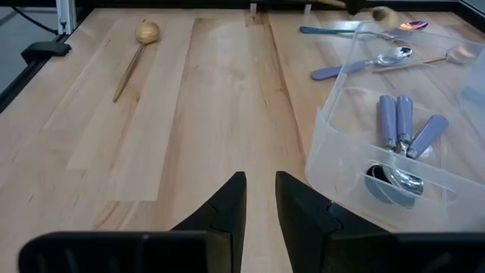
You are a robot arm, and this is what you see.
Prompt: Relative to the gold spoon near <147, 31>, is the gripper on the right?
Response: Yes.

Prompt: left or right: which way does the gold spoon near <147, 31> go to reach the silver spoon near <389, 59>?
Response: Right.

